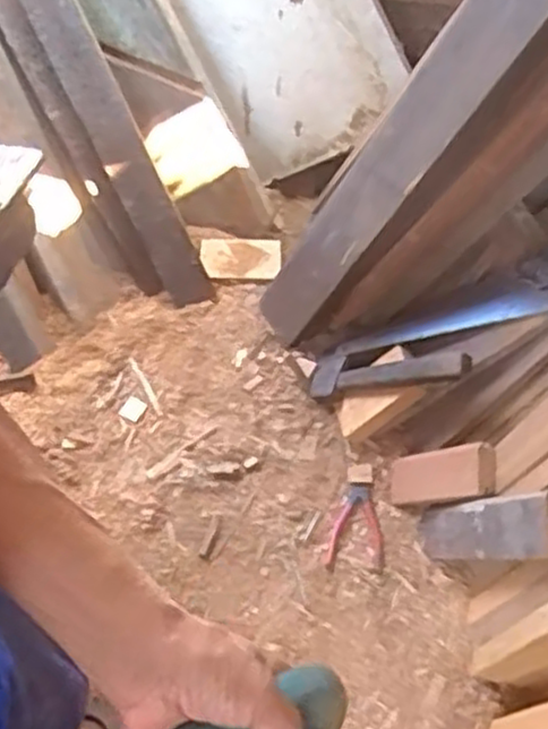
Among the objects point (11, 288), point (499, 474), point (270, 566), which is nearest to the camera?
point (499, 474)

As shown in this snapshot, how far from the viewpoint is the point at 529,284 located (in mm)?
1240

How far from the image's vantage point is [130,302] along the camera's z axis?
151.3 cm

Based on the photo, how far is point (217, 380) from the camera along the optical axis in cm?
149.6

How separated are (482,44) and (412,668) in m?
0.899

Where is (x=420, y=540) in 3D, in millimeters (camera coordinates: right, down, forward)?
(232, 277, 1299)

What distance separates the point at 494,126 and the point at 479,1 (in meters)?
0.179

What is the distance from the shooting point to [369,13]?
4.596ft

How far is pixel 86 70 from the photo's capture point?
1.361 m

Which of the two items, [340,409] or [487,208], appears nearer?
[487,208]

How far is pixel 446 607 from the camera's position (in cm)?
126.1

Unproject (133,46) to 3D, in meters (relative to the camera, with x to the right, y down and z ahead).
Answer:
(-0.251, -0.566, 1.404)

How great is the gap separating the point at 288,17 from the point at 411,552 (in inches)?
37.88

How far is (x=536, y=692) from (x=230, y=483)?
0.558 m

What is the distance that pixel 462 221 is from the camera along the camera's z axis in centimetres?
129.3

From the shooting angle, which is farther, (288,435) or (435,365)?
(288,435)

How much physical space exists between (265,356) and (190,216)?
1.098 ft

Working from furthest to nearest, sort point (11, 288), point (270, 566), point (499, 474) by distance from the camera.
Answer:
point (11, 288), point (270, 566), point (499, 474)

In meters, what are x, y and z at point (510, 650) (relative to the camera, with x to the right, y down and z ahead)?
(0.320, 0.385, 1.121)

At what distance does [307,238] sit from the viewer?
4.471 ft

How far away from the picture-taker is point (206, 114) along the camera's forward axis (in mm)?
1465

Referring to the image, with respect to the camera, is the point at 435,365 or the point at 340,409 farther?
the point at 340,409

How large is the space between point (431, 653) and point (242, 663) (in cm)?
84.4
